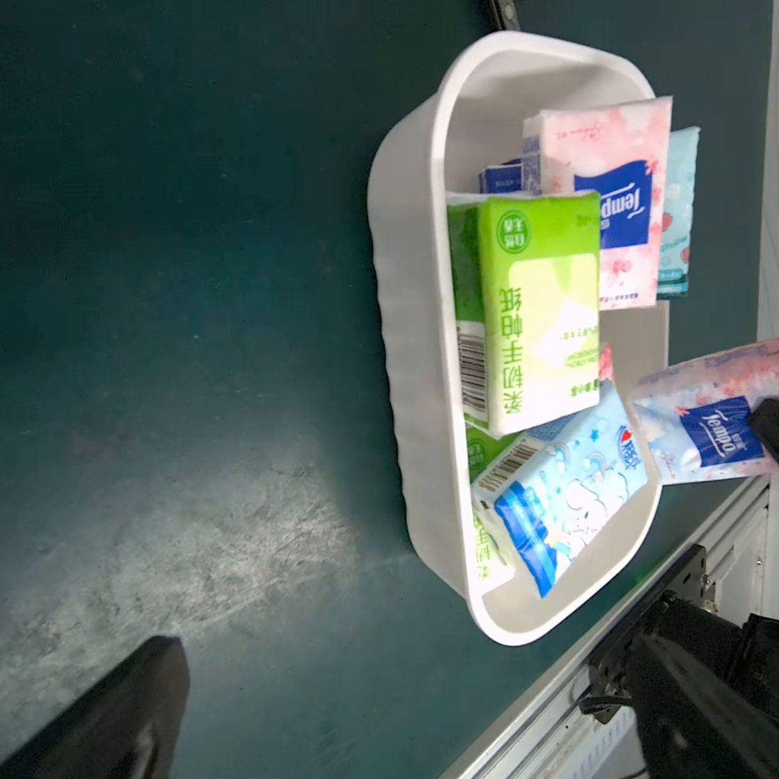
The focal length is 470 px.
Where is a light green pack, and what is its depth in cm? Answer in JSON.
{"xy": [521, 241], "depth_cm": 15.1}
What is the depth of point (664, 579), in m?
0.443
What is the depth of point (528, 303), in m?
0.156
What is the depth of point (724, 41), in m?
0.384
